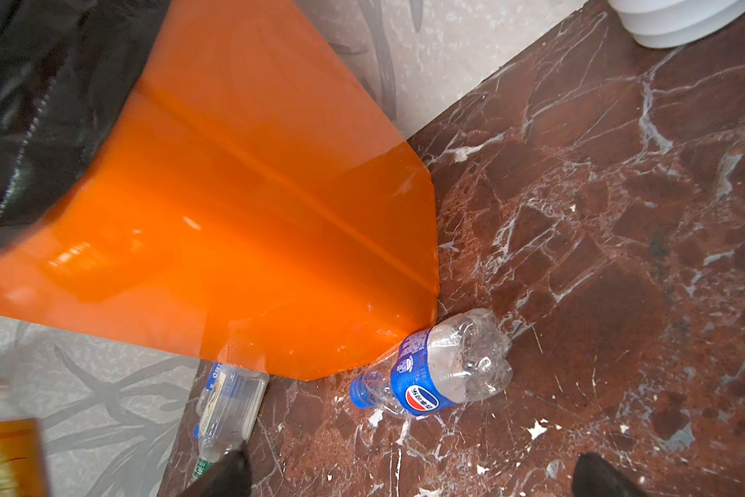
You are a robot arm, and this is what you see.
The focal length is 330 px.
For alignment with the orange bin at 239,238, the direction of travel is left.
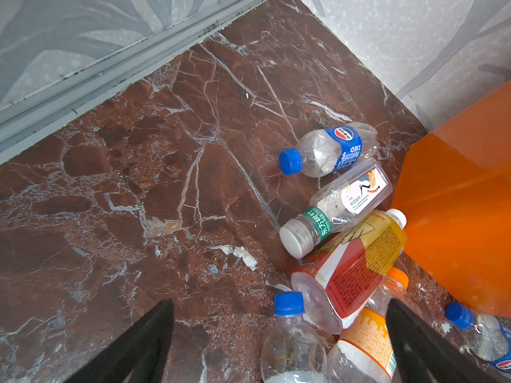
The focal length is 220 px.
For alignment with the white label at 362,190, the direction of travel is right.
